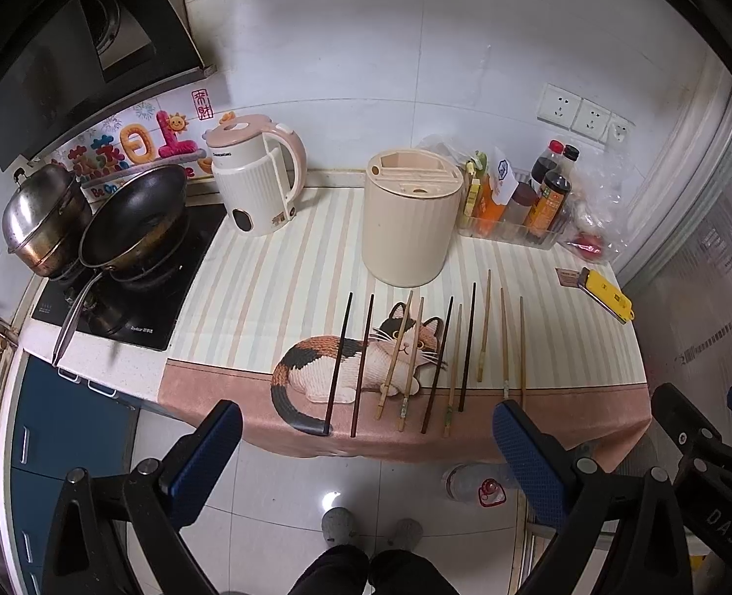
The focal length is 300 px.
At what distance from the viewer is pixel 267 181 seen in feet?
1.544

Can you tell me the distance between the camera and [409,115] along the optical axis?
48.8cm

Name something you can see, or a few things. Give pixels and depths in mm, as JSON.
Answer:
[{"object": "wok", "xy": [134, 215], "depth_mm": 522}, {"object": "kettle", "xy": [256, 176], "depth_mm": 450}, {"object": "cream utensil holder", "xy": [411, 219], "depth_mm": 382}, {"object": "cat-print cloth", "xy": [561, 407], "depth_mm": 355}, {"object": "chopsticks", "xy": [406, 396], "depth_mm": 365}, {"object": "desk", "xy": [276, 295], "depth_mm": 473}]

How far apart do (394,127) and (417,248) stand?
10.68 inches

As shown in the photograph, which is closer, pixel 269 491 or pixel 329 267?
pixel 329 267

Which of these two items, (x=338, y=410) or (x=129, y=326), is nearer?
(x=338, y=410)

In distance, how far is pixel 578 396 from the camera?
364 millimetres

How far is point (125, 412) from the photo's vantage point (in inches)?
37.60

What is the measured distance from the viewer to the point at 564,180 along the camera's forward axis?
1.400 ft

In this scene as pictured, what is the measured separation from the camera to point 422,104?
466 millimetres

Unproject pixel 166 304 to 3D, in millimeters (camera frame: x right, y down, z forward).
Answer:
(-357, 8, 460)

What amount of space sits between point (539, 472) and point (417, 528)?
108.0cm

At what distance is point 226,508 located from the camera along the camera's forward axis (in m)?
0.878

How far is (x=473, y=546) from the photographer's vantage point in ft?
2.580

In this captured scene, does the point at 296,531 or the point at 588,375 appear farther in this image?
the point at 296,531

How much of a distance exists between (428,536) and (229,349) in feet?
3.233

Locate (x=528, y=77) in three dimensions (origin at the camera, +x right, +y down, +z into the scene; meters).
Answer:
(0.286, -0.396, 0.375)

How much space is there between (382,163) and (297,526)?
116.5 centimetres
